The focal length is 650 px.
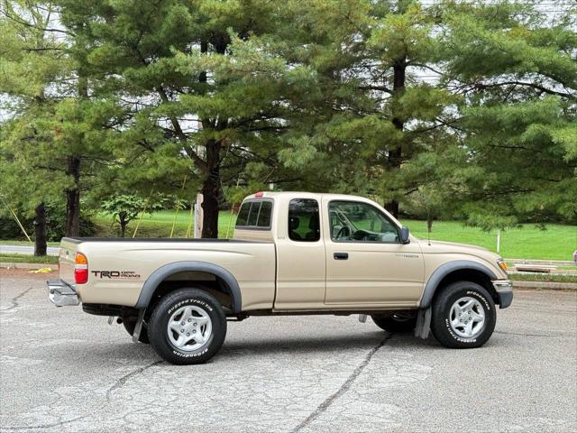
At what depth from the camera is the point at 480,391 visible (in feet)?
19.1

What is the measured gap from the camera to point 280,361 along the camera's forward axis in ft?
23.2

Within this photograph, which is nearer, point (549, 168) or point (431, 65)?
point (549, 168)

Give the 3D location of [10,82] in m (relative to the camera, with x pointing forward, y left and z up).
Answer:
(17.77, 7.59, 3.66)

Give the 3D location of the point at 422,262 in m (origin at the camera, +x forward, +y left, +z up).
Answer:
(7.82, -1.61, -0.55)

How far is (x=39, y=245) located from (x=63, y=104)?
6935 mm

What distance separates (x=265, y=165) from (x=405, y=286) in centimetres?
1007

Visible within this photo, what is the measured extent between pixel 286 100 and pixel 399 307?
998 cm

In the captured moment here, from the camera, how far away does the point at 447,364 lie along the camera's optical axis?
6.95 metres

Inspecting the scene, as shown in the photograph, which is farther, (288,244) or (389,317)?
(389,317)

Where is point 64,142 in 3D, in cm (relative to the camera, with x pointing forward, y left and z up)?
(1672, 576, 191)

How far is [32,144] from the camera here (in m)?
18.5

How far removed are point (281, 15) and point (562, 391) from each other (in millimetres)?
13114

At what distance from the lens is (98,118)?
16.5 m

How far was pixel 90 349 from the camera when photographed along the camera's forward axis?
7633 millimetres

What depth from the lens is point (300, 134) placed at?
15.5 meters

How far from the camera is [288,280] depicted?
7.26m

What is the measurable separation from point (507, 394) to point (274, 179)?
12466 mm

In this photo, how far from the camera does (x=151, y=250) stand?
679cm

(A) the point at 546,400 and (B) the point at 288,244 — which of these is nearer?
(A) the point at 546,400

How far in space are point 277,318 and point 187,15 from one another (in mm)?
8821

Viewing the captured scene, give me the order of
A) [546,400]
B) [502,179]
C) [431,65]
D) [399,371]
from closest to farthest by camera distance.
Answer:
[546,400] < [399,371] < [502,179] < [431,65]

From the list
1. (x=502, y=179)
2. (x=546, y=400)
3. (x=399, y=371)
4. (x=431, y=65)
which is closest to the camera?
(x=546, y=400)
